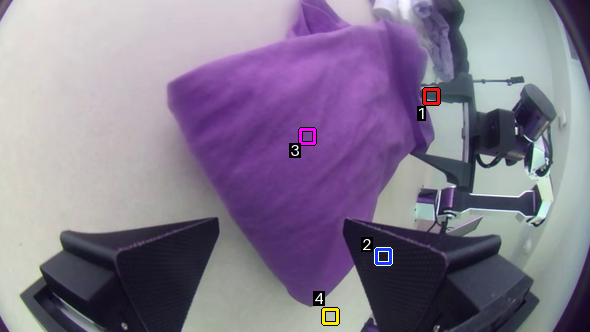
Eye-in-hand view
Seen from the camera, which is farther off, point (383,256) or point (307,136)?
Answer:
Point (307,136) is farther.
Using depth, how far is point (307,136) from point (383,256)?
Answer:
Just about 65mm.
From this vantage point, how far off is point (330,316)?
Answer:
Roughly 227mm from the viewpoint.
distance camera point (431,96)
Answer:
Depth: 216mm.
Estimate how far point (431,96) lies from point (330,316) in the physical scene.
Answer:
Approximately 321mm.
